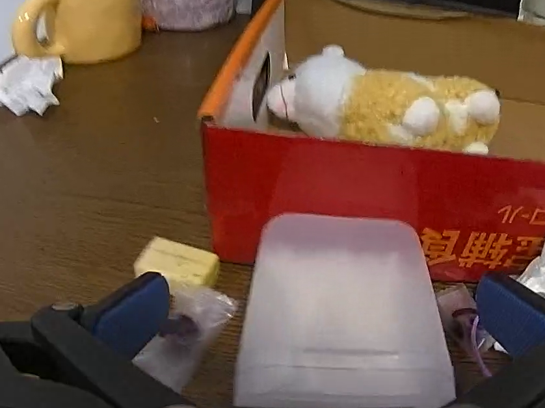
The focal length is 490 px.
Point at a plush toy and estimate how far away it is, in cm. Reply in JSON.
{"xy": [328, 95], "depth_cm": 27.2}
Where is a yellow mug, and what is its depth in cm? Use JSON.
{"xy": [90, 10], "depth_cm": 37.3}
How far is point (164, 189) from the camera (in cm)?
25.9
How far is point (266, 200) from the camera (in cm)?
19.2
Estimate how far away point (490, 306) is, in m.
0.129
